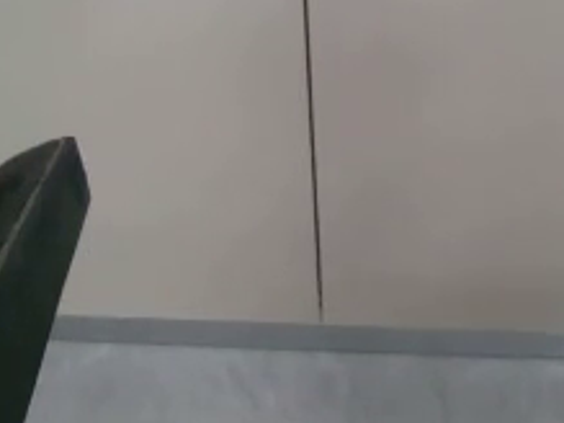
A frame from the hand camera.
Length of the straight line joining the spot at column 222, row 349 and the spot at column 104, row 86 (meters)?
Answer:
0.352 m
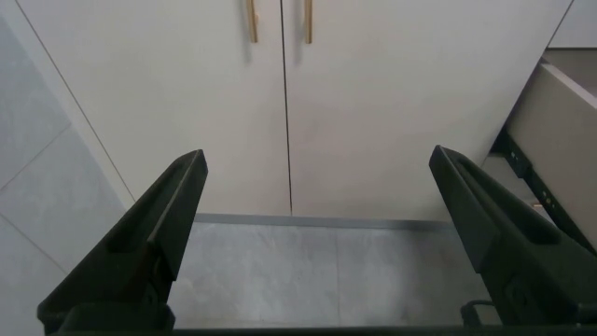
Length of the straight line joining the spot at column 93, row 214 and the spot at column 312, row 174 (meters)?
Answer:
0.475 m
